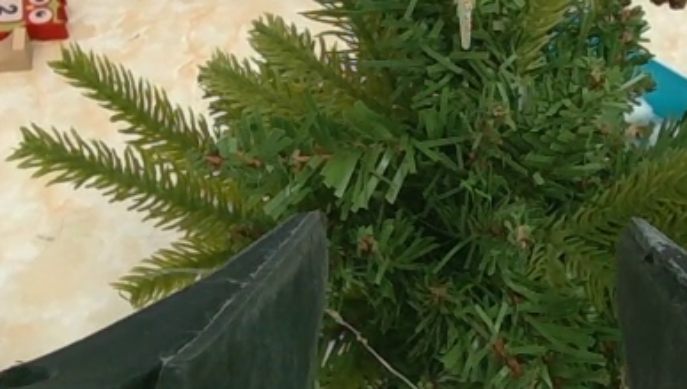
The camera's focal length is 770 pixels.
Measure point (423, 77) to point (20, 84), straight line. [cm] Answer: 52.3
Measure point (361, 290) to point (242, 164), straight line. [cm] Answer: 5.0
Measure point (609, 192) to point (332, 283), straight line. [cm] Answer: 10.2
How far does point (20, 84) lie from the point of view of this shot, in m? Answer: 0.658
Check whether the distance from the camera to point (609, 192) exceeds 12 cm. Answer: yes
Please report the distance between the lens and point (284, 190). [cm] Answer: 20.8
